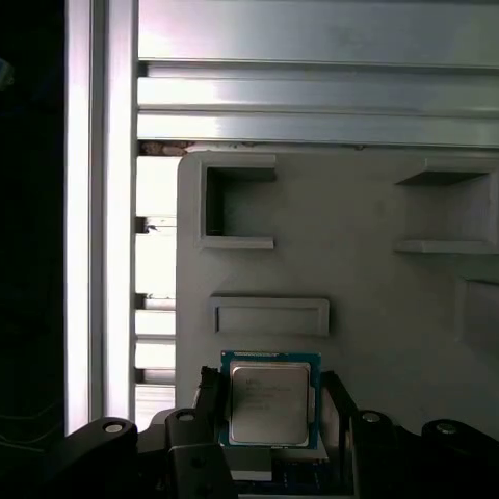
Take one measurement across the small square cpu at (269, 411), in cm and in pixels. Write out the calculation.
Physical size ≈ 3.4 cm
Endpoints: (268, 446), (271, 353)
Size in pixels = sqrt((271 - 268)^2 + (446 - 353)^2) = 93 px
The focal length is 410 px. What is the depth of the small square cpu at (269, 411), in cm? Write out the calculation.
Distance from the camera = focal length * physical size / size in pixels = 410 * 3.4 / 93 = 15.0 cm
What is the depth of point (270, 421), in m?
0.15
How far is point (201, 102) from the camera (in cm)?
21.0
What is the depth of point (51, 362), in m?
1.07
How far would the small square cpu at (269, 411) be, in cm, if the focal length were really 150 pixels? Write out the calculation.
Distance from the camera = focal length * physical size / size in pixels = 150 * 3.4 / 93 = 5.5 cm
